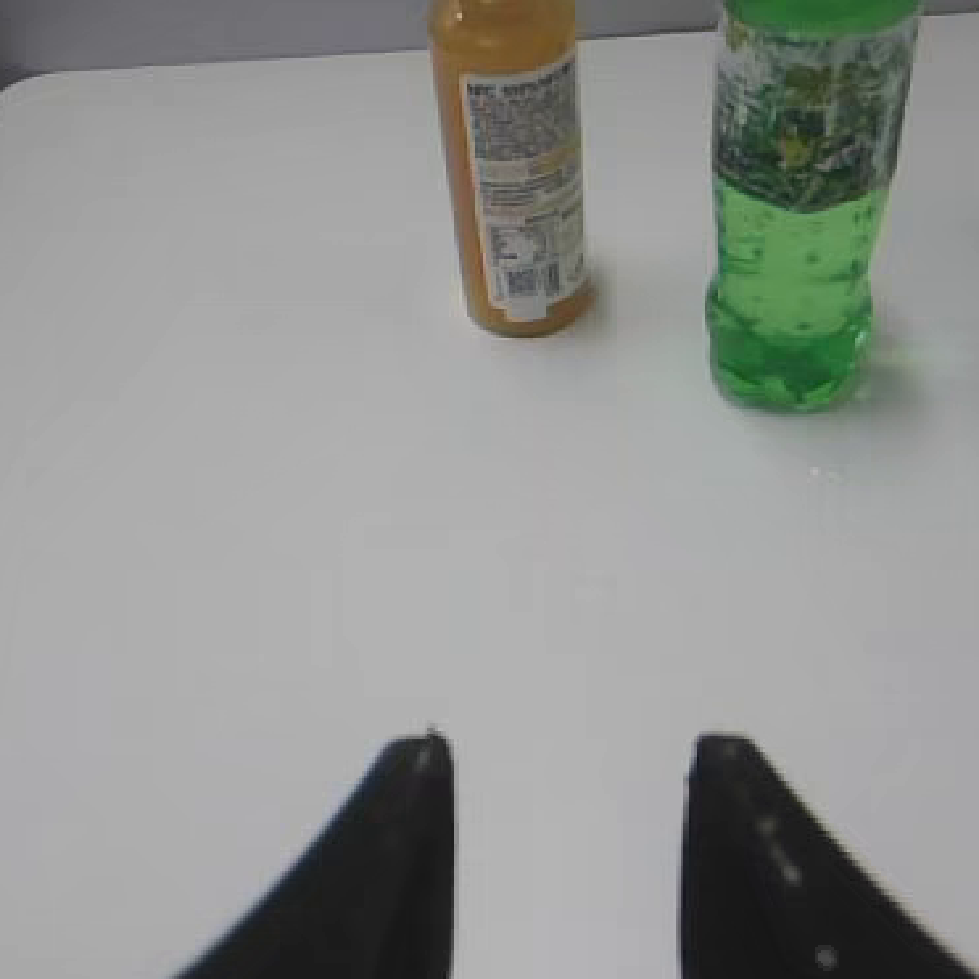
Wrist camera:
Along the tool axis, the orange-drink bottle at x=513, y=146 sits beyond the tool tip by 0.360 metres.
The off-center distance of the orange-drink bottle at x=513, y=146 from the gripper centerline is 0.014 metres to the left.
